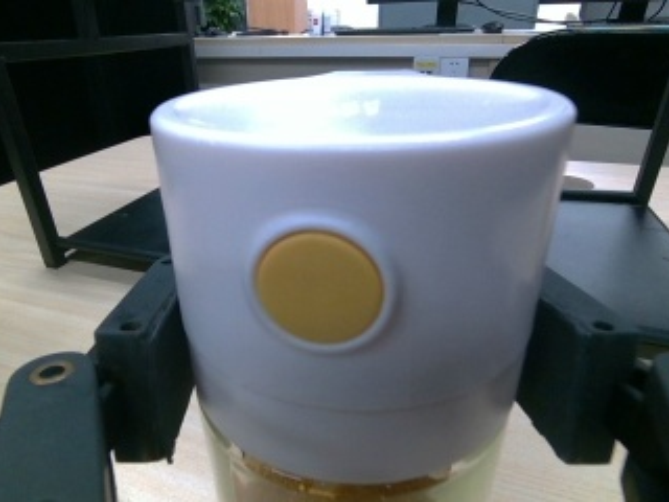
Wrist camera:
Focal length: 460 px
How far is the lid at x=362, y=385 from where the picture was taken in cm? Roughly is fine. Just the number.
6
